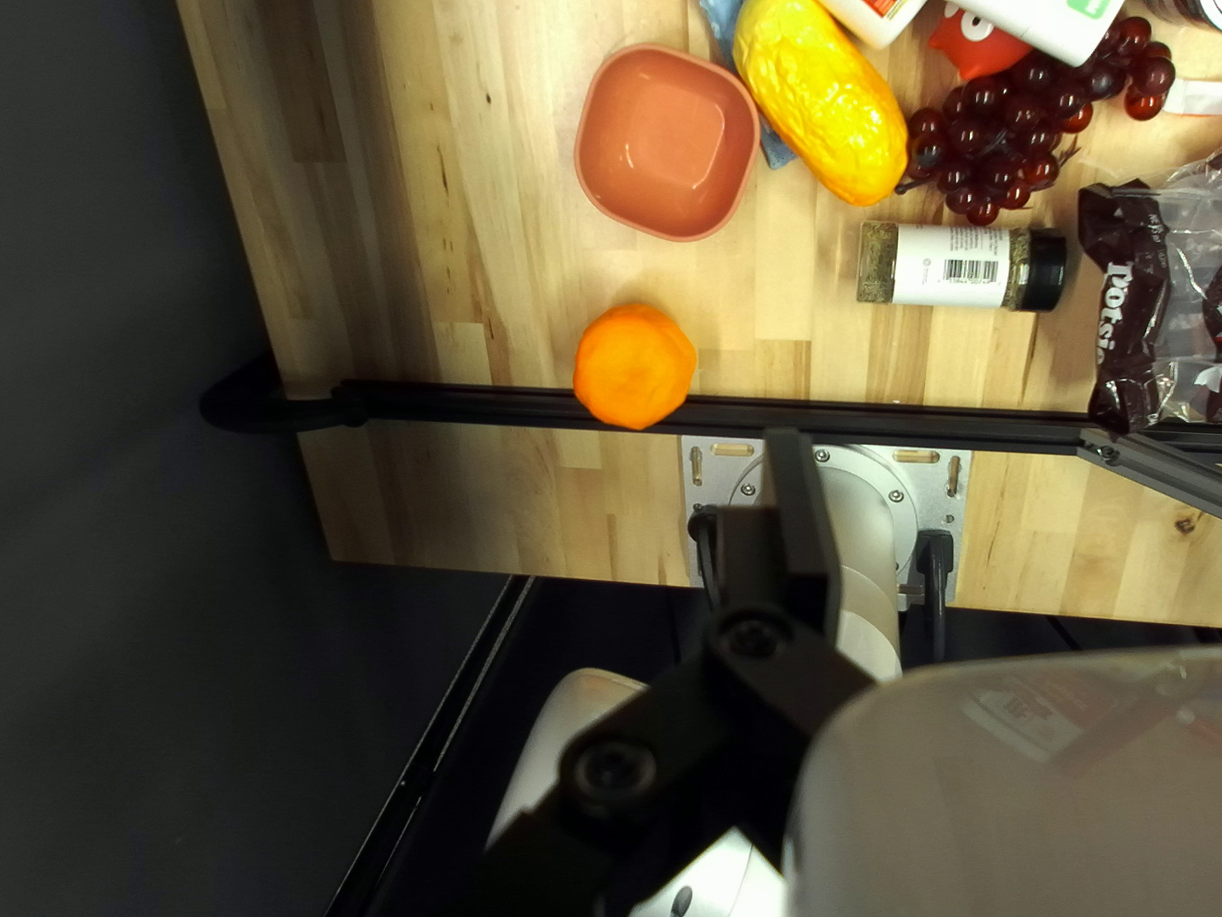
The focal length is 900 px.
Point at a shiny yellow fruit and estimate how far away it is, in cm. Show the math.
Location: (823, 93)
Endpoints: (777, 130), (864, 57)
Size in pixels = sqrt((864 - 777)^2 + (130 - 57)^2) = 114 px
Actual size ≈ 5.3 cm
Depth = focal length * actual size / size in pixels = 900 * 5.3 / 114 = 41.8 cm
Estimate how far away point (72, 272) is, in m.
0.50
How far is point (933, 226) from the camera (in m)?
0.48
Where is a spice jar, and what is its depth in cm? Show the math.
Location: (930, 266)
Endpoints: (858, 261), (1065, 271)
Size in pixels = sqrt((1065 - 858)^2 + (271 - 261)^2) = 207 px
Actual size ≈ 10.7 cm
Depth = focal length * actual size / size in pixels = 900 * 10.7 / 207 = 46.5 cm
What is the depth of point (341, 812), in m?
0.78
